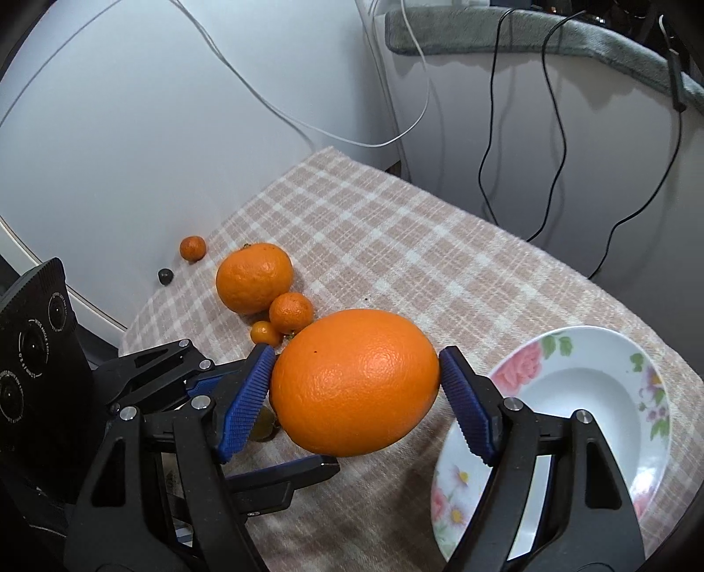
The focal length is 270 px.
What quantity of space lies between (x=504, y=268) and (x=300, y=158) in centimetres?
34.2

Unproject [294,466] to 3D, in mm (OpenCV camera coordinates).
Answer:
(-21, 67, 78)

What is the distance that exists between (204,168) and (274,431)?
33.0 centimetres

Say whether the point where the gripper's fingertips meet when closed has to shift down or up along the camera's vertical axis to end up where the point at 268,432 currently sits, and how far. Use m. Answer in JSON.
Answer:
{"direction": "down", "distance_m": 0.076}

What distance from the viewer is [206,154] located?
0.30 meters

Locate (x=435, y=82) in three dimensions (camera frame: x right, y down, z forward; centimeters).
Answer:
(12.5, -30.3, 32.6)

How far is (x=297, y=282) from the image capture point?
259mm

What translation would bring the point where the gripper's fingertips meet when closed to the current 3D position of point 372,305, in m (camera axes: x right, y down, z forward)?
(0.013, -0.014, 0.090)

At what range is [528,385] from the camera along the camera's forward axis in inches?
5.20

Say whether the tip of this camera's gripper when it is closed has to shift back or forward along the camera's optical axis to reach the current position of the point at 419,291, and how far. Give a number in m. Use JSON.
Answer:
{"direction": "forward", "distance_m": 0.086}

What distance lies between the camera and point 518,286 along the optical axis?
190 mm

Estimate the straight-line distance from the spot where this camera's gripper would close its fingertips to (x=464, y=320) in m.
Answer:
0.10

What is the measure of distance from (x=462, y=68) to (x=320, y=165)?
0.840ft

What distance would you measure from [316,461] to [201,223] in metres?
0.37

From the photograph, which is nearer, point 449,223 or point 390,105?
point 449,223

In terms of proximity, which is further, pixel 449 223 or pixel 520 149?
pixel 520 149

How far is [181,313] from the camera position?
0.924ft

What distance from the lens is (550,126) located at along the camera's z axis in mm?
237

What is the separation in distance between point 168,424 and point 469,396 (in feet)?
0.32

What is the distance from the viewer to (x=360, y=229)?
27.2 centimetres

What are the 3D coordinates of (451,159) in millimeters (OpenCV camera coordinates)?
(175, -214, 435)

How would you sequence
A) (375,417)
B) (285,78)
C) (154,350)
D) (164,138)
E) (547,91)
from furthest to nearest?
(285,78)
(164,138)
(547,91)
(154,350)
(375,417)

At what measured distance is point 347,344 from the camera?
0.315 ft

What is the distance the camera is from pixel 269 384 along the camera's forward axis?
0.10m

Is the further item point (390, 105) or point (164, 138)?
point (390, 105)

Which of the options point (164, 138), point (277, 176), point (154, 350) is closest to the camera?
point (154, 350)

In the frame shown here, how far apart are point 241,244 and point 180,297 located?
0.357ft
